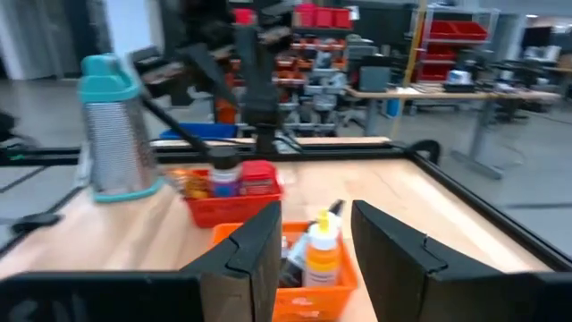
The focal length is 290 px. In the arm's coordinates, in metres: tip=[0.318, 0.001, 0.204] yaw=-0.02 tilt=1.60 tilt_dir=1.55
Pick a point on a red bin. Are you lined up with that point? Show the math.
Red bin: at (260, 191)
Going straight down, the gripper lands: below the picture
Gap right in the picture ≈ -0.053 m
Gap up in the picture ≈ 0.308 m
Picture right, in the arm's axes = (cos(yaw), sin(yaw)) = (cos(-0.02), sin(-0.02)) = (1.000, -0.020)
Picture up, in the arm's axes = (-sin(yaw), cos(yaw)) = (0.020, 1.000)
Move = gap right × picture right + gap up × picture up = -0.053 × (1.000, -0.020) + 0.308 × (0.020, 1.000) = (-0.047, 0.309) m
Target = tip + move = (0.318, 0.001) + (-0.047, 0.309) = (0.271, 0.310) m
Length of the move = √((-0.047)² + 0.309²) = 0.313 m
Lined up (within 0.02 m)? 0.313 ≥ 0.02, so no
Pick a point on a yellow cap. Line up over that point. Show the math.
Yellow cap: at (323, 222)
Going straight down, the gripper lands: below the picture
Gap right in the picture ≈ 0.024 m
Gap up in the picture ≈ 0.152 m
Picture right, in the arm's axes = (cos(yaw), sin(yaw)) = (cos(-0.02), sin(-0.02)) = (1.000, -0.020)
Picture up, in the arm's axes = (-sin(yaw), cos(yaw)) = (0.020, 1.000)
Move = gap right × picture right + gap up × picture up = 0.024 × (1.000, -0.020) + 0.152 × (0.020, 1.000) = (0.027, 0.152) m
Target = tip + move = (0.318, 0.001) + (0.027, 0.152) = (0.345, 0.153) m
Length of the move = √(0.027² + 0.152²) = 0.154 m
Lined up to begin with (within 0.02 m)? 0.154 ≥ 0.02, so no
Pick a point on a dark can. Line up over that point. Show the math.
Dark can: at (223, 170)
Going straight down, the gripper lands: below the picture
Gap right in the picture ≈ -0.108 m
Gap up in the picture ≈ 0.311 m
Picture right, in the arm's axes = (cos(yaw), sin(yaw)) = (cos(-0.02), sin(-0.02)) = (1.000, -0.020)
Picture up, in the arm's axes = (-sin(yaw), cos(yaw)) = (0.020, 1.000)
Move = gap right × picture right + gap up × picture up = -0.108 × (1.000, -0.020) + 0.311 × (0.020, 1.000) = (-0.102, 0.313) m
Target = tip + move = (0.318, 0.001) + (-0.102, 0.313) = (0.216, 0.314) m
Length of the move = √((-0.102)² + 0.313²) = 0.329 m
Lined up to begin with (within 0.02 m)? 0.329 ≥ 0.02, so no
